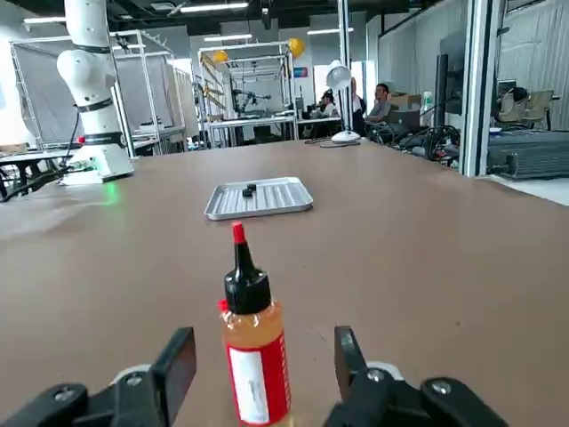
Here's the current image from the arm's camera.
the bottle @ column 252, row 318 position wrt fingertips (cm):
left by 1 / up by 0 / forward by 1
